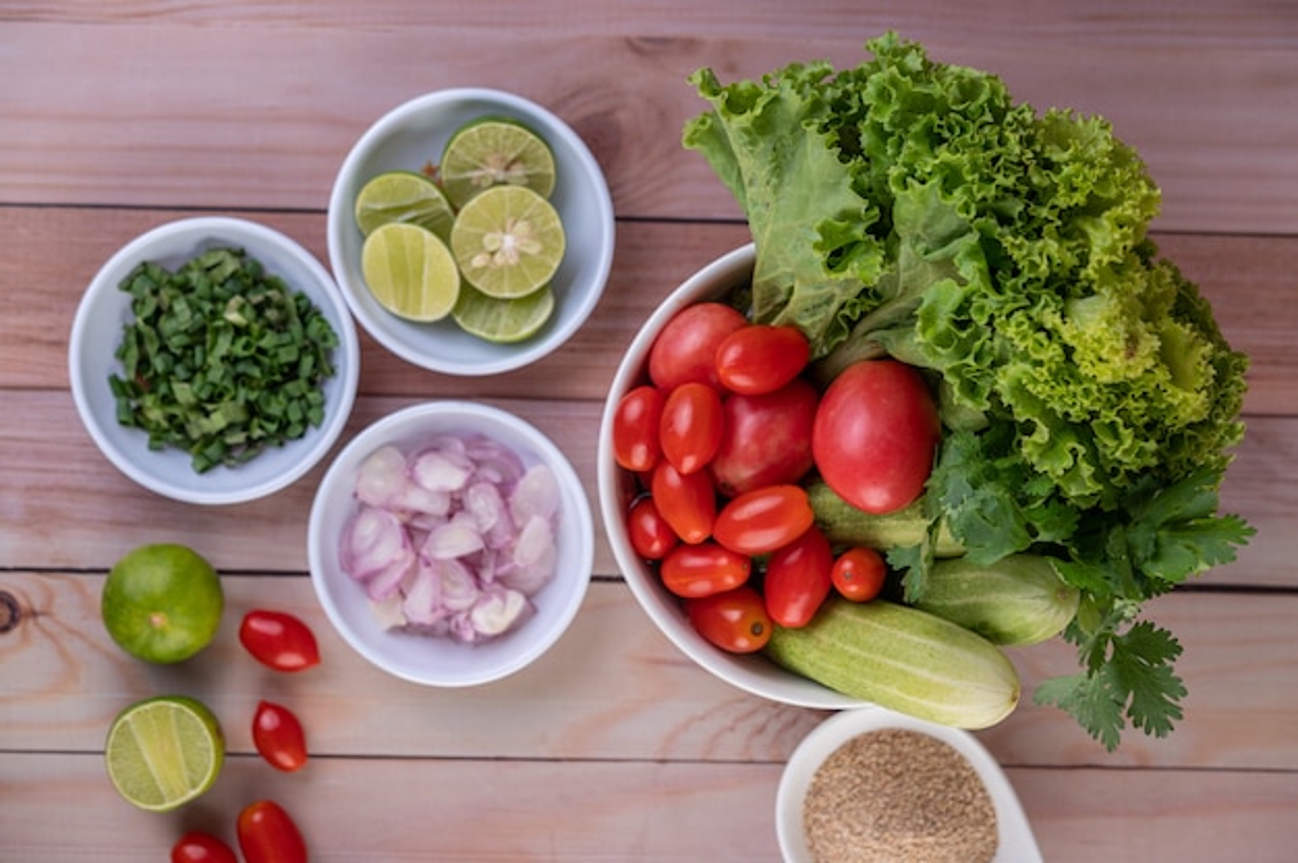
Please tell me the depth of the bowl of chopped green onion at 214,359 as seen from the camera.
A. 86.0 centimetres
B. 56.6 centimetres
A

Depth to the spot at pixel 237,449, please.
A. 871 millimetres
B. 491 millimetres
A

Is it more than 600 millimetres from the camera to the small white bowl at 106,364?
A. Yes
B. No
A

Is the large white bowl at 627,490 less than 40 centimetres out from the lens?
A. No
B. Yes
A

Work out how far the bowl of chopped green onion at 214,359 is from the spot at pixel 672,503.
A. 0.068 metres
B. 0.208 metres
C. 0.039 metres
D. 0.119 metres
B

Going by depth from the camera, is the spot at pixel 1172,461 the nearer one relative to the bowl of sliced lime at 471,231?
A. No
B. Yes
B

